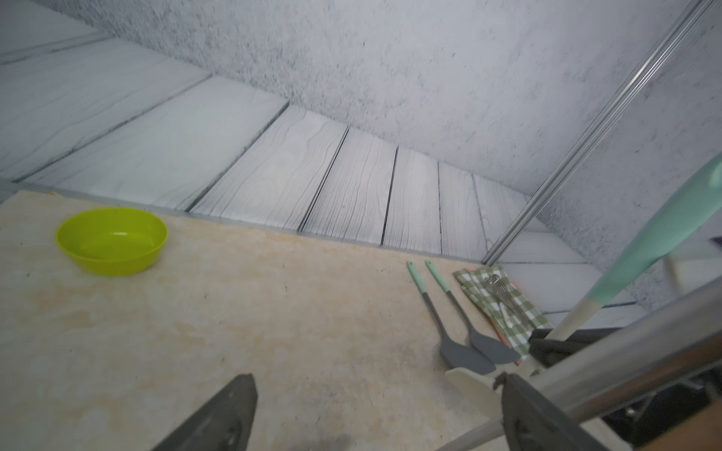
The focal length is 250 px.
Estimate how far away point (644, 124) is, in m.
0.615
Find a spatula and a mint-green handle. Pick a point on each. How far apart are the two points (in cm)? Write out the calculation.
Spatula: at (460, 356), depth ~ 49.2 cm
Mint-green handle: at (430, 265), depth ~ 70.6 cm
Offset across the image ~ 14.3 cm
Depth offset = 70.6 - 49.2 = 21.4 cm
Total distance = sqrt(offset across the image**2 + depth offset**2) = sqrt(14.3**2 + 21.4**2) = 25.7 cm
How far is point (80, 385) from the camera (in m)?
0.264
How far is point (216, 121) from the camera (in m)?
0.429
